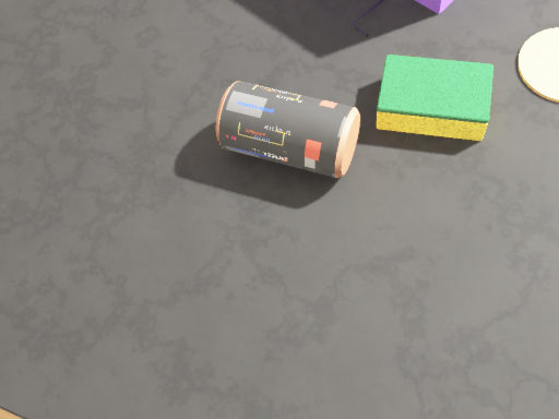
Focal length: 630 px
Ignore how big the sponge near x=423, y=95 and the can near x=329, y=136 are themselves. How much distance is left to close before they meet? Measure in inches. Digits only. 0.8
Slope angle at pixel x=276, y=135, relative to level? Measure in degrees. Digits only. 46
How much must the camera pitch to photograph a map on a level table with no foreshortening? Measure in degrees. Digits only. 27
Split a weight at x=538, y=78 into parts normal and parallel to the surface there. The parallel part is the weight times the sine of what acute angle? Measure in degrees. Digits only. 0
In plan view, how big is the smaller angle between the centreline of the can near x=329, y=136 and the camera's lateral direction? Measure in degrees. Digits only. 20
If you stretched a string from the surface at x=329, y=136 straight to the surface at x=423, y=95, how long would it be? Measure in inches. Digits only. 4.3
